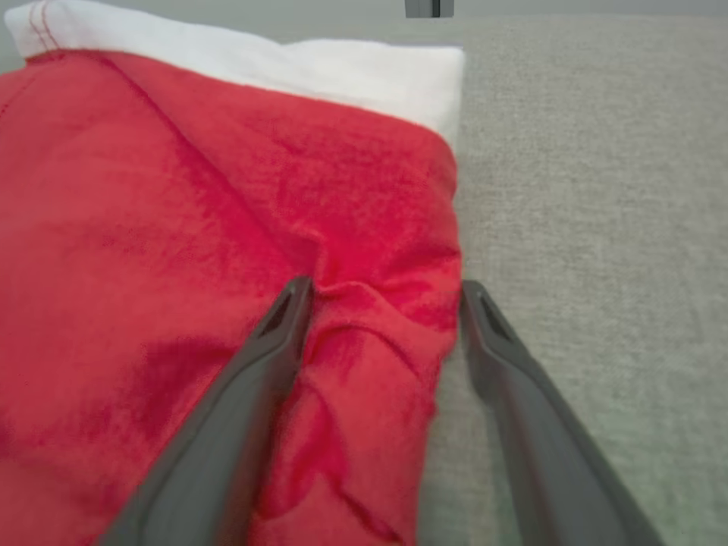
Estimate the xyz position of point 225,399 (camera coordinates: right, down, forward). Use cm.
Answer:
(-2.5, 2.3, 6.8)

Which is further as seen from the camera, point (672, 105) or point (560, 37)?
point (560, 37)

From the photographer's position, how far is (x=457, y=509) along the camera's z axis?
0.238 feet

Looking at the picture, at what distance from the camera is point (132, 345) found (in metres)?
0.088

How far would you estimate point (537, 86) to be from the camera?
15.0cm

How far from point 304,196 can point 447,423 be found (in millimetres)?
65

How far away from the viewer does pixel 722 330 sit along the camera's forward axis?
8.2cm

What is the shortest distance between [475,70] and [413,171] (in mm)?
109

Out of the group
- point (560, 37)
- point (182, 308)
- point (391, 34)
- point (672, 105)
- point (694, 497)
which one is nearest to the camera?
point (694, 497)

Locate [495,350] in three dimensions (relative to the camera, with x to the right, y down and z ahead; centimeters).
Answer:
(2.8, 1.7, 7.8)

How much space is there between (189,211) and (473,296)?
0.261 feet

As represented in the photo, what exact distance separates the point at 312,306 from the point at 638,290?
8.4 cm

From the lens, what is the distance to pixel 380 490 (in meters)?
0.065

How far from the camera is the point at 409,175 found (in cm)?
8.9

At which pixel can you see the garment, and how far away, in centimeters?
[133, 266], 9.6 centimeters

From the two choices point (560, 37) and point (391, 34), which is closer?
point (560, 37)

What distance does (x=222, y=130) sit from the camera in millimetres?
101

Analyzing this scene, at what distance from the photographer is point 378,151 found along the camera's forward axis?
0.092 metres
